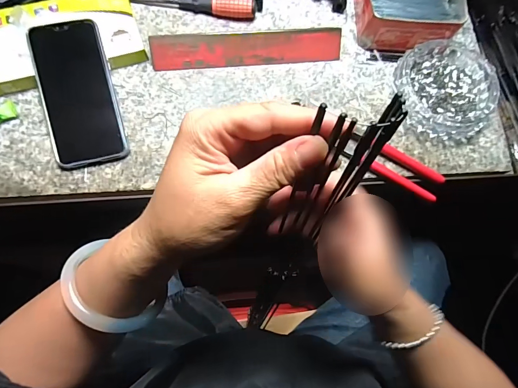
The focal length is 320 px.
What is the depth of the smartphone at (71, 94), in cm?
34.7
